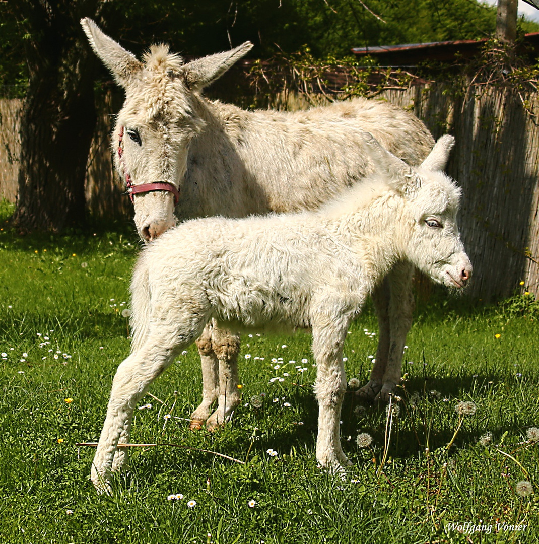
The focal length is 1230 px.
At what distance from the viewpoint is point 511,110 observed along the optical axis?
15812 mm

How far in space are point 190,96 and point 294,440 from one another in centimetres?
238

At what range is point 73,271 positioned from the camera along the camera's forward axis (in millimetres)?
17766

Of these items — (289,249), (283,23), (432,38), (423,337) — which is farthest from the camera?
(432,38)

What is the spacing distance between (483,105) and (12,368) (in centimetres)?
824

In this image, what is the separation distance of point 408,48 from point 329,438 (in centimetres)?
2400

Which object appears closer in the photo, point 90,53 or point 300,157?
point 300,157

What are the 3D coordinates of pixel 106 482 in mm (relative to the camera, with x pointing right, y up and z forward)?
(-838, -1084, 6352)

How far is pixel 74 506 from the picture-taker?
6.18m

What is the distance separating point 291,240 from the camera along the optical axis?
268 inches

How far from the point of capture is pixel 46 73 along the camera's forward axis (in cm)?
2139

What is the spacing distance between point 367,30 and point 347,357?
115 feet

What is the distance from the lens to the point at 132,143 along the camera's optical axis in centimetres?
796

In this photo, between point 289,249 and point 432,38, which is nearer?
point 289,249

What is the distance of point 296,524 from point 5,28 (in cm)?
1760

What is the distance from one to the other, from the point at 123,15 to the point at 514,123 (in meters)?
10.1

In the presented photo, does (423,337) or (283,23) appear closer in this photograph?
(423,337)

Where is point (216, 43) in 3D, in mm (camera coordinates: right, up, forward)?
(-1301, 5645, 30516)

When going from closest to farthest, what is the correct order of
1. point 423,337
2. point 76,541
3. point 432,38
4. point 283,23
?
1. point 76,541
2. point 423,337
3. point 283,23
4. point 432,38

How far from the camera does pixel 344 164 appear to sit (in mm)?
10062

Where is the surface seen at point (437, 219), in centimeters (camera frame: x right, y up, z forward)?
(96, 30, 705)

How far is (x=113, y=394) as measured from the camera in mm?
6383

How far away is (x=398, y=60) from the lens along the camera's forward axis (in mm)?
32250
